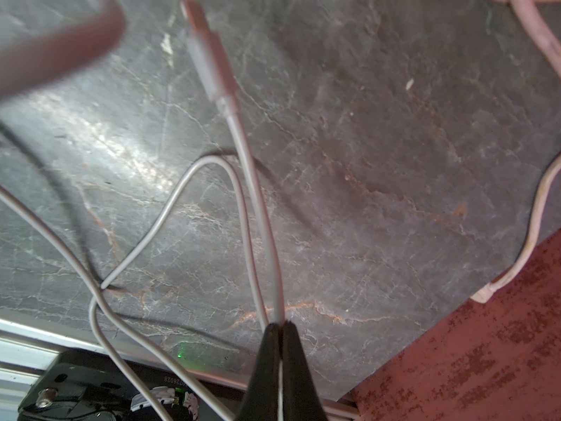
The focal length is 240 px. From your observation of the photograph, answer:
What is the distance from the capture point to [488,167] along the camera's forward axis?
0.20m

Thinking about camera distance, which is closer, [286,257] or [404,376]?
[286,257]

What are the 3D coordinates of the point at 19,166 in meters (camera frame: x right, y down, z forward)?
(-0.132, -0.020, 0.114)

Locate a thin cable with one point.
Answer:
(254, 190)

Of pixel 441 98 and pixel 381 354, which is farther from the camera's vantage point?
pixel 381 354

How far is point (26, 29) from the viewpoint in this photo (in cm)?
9.3

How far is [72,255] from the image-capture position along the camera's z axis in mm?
142

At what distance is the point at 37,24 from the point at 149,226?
99mm

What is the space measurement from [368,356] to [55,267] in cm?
32.9

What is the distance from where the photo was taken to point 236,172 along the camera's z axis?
14.6cm

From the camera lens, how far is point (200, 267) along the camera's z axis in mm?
172

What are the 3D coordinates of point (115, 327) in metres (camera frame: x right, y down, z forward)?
(-0.129, 0.086, 0.183)

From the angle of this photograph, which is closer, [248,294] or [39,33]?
[39,33]

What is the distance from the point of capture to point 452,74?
15.2 centimetres

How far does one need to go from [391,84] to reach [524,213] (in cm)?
21.5

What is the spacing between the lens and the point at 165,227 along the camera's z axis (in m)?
0.15

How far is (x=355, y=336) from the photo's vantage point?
0.902 feet

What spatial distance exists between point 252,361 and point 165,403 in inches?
3.23
